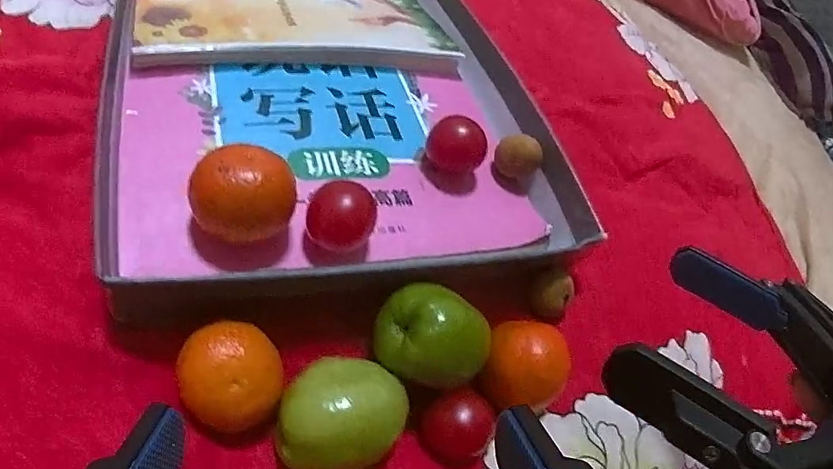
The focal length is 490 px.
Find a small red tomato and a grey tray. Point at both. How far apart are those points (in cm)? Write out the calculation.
Small red tomato: at (343, 209), depth ≈ 18.9 cm
Grey tray: at (137, 302), depth ≈ 15.7 cm
Offset across the image ≈ 7.9 cm
Depth offset = 18.9 − 15.7 = 3.2 cm
Total distance = √(offset across the image² + depth offset²) = √(7.9² + 3.2²) = 8.5 cm
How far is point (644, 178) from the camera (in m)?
0.314
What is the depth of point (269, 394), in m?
0.161
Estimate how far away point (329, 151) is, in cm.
23.2
